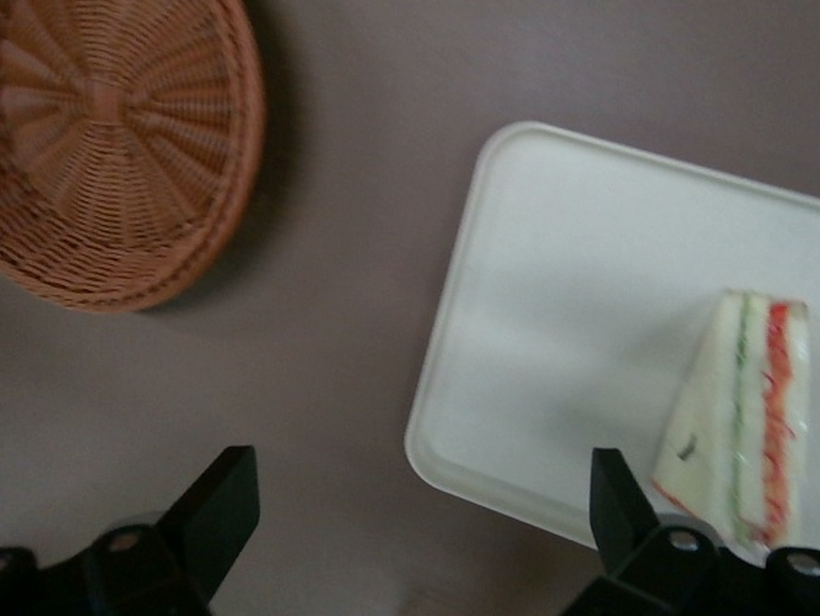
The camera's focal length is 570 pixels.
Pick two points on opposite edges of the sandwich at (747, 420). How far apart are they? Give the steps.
True span ≈ 8.3 cm
Edge pixels: (672, 414), (807, 425)
Apparent span = √((807 − 672)² + (425 − 414)²) = 135 px
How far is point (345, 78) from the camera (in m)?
0.382
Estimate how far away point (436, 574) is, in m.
0.438
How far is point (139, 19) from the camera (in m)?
0.397
